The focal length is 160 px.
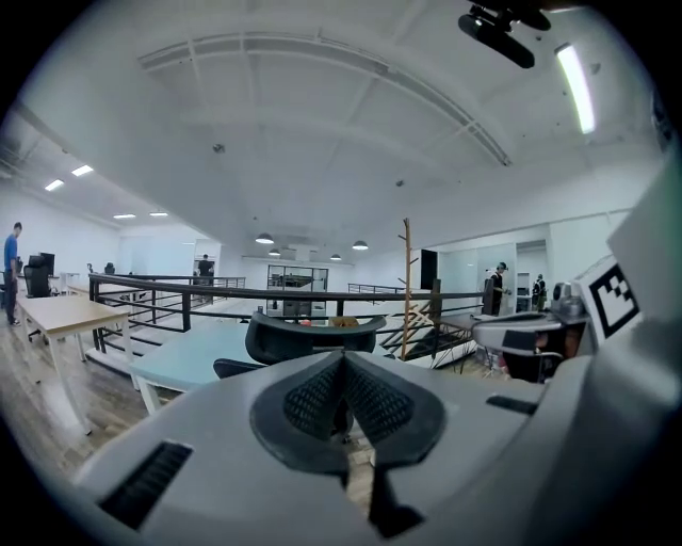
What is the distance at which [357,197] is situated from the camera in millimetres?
4215

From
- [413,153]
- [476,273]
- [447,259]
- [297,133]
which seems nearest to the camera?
[297,133]

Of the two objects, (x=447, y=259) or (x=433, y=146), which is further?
(x=447, y=259)

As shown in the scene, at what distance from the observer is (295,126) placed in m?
2.070

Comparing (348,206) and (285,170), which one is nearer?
(285,170)

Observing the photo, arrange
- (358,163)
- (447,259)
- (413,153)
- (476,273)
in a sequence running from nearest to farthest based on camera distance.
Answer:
(413,153) → (358,163) → (476,273) → (447,259)

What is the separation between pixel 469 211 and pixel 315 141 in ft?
11.824

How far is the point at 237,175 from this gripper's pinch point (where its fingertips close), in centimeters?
441.2

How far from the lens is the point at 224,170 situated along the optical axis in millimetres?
2767

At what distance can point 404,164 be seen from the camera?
292.7 cm

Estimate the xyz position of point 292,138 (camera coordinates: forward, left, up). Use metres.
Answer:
(2.306, 0.866, 2.388)

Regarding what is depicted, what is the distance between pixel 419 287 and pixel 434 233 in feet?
5.961

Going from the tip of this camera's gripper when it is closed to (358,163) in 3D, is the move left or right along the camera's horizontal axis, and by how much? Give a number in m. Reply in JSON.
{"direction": "right", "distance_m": 0.359}

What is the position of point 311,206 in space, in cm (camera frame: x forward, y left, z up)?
(458.6, 88.7, 197.8)

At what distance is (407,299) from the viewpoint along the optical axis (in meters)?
1.302

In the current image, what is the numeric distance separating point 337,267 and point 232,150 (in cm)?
575.7

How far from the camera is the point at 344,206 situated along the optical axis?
4.631 meters

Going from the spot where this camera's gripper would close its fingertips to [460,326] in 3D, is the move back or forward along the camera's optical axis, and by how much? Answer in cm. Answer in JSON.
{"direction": "forward", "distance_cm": 131.4}

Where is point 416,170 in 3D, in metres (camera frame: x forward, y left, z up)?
(3.051, -1.674, 2.284)

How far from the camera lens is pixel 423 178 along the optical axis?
3281 mm

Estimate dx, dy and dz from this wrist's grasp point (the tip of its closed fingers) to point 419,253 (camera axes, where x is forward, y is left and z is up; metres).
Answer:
(5.082, -2.679, 0.701)

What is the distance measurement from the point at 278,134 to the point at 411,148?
2459 mm

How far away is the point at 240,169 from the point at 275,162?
844 mm

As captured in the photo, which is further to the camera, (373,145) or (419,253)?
(419,253)

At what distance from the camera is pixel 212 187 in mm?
2755

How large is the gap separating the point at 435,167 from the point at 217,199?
5.089 metres

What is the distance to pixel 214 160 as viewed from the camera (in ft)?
8.024
